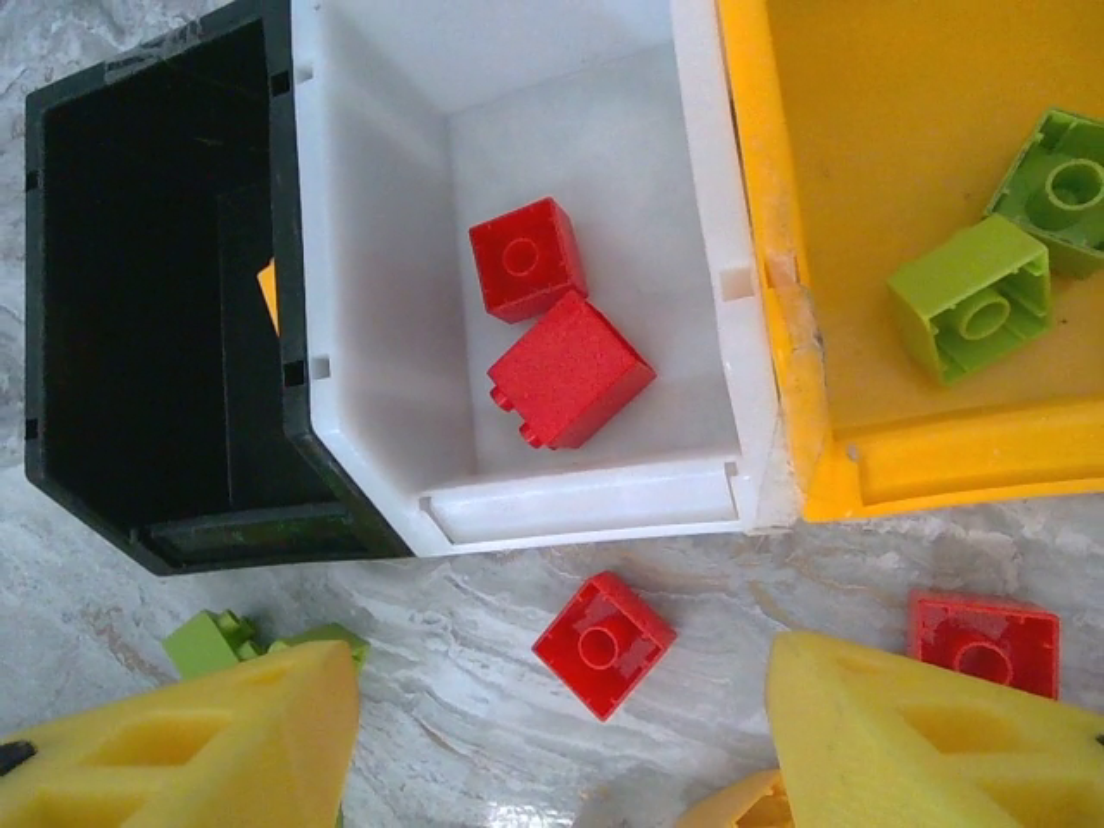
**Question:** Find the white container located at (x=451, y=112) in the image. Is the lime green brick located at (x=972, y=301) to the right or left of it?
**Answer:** right

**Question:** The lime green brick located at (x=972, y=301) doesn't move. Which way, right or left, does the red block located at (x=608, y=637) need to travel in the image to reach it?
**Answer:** right

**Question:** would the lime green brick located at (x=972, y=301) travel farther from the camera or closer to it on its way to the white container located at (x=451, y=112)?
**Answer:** farther

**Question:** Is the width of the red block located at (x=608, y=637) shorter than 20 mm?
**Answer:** no

